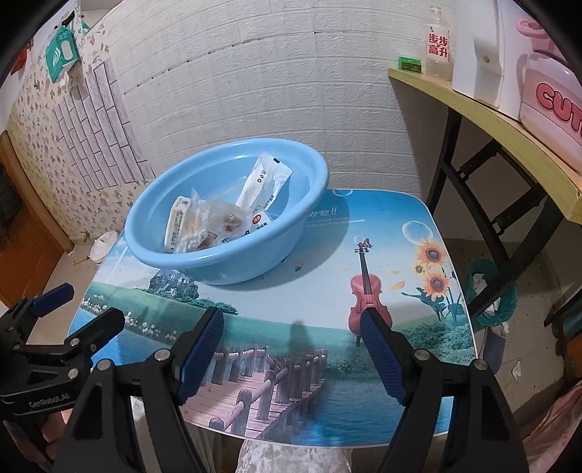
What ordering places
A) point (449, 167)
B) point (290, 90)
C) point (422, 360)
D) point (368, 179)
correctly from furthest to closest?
point (368, 179) → point (290, 90) → point (449, 167) → point (422, 360)

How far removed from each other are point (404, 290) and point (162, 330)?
11.33 inches

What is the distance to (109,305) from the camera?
254 mm

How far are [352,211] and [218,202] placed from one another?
7.73 inches

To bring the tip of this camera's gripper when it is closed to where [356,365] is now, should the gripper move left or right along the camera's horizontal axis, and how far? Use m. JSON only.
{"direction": "right", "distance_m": 0.059}

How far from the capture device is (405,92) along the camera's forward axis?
17.77 inches

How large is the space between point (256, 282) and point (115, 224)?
1366 millimetres

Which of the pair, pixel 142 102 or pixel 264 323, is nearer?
pixel 264 323

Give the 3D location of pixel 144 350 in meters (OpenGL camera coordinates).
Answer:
(-0.178, -0.122, -0.204)

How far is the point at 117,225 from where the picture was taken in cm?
108.4

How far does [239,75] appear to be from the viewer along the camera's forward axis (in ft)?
1.58

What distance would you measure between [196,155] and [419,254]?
36.7 centimetres

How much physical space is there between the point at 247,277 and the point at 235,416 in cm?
14.8

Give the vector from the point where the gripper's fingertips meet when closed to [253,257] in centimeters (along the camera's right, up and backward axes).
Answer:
(-3.8, 2.9, -8.3)

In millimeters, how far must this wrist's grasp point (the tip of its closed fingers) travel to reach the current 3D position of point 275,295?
117

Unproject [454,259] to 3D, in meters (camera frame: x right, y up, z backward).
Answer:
(0.731, -0.044, -0.803)

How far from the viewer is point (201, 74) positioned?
0.47 metres

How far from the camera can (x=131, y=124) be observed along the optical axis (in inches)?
23.29

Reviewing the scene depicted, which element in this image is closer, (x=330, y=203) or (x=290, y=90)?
(x=330, y=203)

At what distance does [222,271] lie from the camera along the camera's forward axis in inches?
8.31

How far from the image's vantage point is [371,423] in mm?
140

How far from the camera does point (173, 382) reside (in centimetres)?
6.0

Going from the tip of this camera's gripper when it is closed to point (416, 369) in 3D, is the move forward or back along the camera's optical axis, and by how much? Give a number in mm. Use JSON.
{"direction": "back", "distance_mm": 64}

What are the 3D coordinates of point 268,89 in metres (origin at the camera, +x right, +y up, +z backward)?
(-0.066, 0.458, -0.514)

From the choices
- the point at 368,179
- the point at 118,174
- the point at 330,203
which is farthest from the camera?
the point at 118,174

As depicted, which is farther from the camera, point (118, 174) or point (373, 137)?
point (118, 174)

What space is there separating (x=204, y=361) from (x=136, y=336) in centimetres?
22.0
